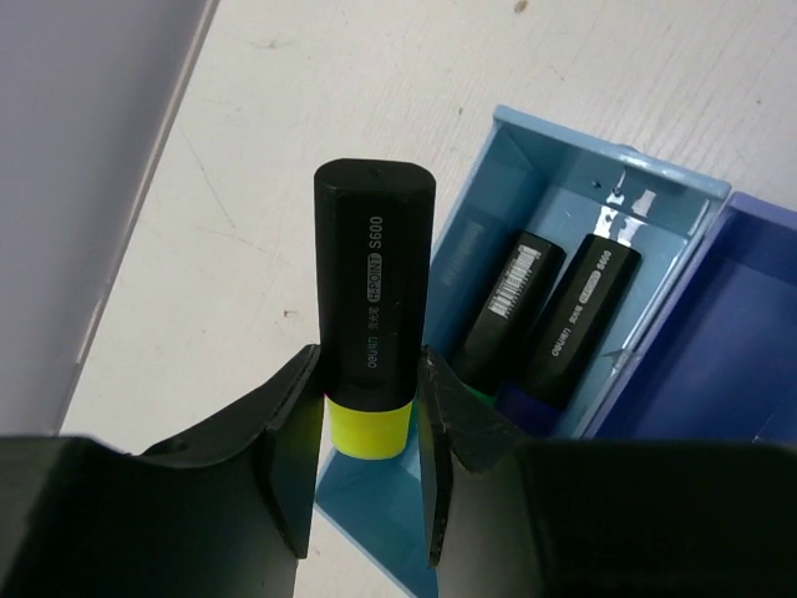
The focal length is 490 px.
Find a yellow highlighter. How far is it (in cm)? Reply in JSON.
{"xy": [375, 204], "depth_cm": 9.8}
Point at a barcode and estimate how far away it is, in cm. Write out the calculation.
Pixel: (502, 304)
Edges: (497, 314), (531, 249)
Span in pixels = sqrt((531 - 497)**2 + (314 - 249)**2) = 73 px
Physical span ~ 3.2 cm
Distance = focal length * physical span / span in pixels = 490 * 3.2 / 73 = 21.5 cm
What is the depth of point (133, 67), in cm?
34.8
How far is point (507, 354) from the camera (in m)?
0.216
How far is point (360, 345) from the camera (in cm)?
12.2
